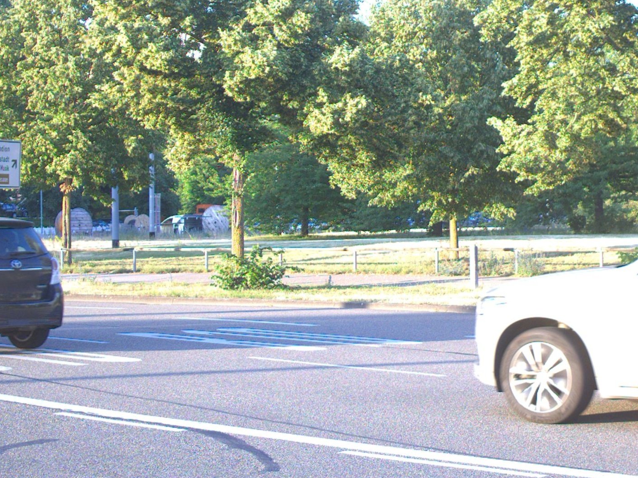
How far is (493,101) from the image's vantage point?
1495 inches

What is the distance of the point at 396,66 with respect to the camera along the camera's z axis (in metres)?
33.2

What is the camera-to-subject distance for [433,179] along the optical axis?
3847 cm

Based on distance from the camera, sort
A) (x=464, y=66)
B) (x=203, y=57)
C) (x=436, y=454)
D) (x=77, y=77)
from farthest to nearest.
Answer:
(x=77, y=77)
(x=464, y=66)
(x=203, y=57)
(x=436, y=454)

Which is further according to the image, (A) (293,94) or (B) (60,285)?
(A) (293,94)

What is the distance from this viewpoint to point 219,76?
32.6 metres

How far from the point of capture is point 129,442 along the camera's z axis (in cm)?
1073

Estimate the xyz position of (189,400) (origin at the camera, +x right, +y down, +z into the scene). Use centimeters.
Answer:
(-110, 135, 1319)

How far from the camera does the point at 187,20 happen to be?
107 feet

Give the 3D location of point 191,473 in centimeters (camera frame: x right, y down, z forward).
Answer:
(-77, 141, 944)

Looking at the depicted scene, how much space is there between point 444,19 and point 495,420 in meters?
28.2

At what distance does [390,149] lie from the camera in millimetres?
34163

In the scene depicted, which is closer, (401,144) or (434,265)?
(401,144)

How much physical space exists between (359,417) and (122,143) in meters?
34.2

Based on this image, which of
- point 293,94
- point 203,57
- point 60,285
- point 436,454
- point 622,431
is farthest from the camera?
point 293,94

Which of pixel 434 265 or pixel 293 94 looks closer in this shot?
pixel 293 94

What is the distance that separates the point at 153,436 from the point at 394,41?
92.3 ft

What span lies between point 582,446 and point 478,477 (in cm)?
154

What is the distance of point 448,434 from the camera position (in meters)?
11.3

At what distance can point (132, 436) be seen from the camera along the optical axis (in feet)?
36.2

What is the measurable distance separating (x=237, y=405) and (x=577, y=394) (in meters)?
2.96

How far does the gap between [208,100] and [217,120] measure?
4.23 ft

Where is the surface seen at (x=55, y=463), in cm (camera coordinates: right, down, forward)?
(-166, 141, 988)
